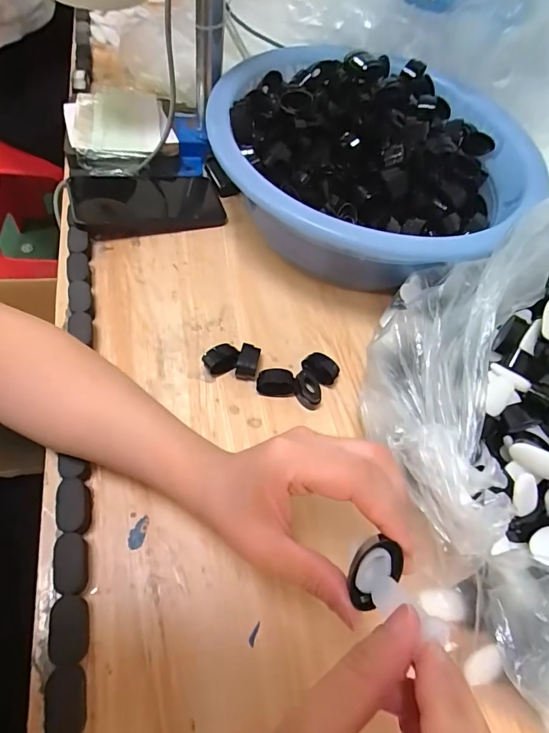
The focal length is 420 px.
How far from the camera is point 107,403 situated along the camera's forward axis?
0.901 feet

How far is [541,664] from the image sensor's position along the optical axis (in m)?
0.217

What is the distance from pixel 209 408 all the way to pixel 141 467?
110 mm

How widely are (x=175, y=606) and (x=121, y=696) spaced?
54 millimetres

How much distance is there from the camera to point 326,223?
0.352m

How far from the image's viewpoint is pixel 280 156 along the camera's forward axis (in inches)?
16.65

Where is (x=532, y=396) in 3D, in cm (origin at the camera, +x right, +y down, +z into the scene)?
(20.9, 2.4, 34.7)

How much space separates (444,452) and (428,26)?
24.13 inches

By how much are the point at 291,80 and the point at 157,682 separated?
2.040 ft

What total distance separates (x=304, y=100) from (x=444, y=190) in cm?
18.3

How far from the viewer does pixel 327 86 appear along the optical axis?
534 mm

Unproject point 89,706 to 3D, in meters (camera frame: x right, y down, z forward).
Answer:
(-0.111, 0.202, 0.249)

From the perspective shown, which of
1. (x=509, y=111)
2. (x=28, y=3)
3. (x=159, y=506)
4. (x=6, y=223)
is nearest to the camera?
(x=159, y=506)

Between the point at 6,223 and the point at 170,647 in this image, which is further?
the point at 6,223

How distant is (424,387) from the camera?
29.3 centimetres

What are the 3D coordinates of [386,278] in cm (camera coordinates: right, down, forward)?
(11.3, -8.9, 43.1)

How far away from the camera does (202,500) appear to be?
0.804ft

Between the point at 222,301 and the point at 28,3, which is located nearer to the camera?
the point at 222,301

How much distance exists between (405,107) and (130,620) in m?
0.577

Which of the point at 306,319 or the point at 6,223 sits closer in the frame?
the point at 306,319

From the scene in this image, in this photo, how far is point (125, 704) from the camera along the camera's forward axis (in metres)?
0.251

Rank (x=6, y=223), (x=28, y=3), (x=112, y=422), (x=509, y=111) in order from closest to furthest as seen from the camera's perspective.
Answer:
(x=112, y=422) → (x=509, y=111) → (x=28, y=3) → (x=6, y=223)

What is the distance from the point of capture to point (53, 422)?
275 millimetres
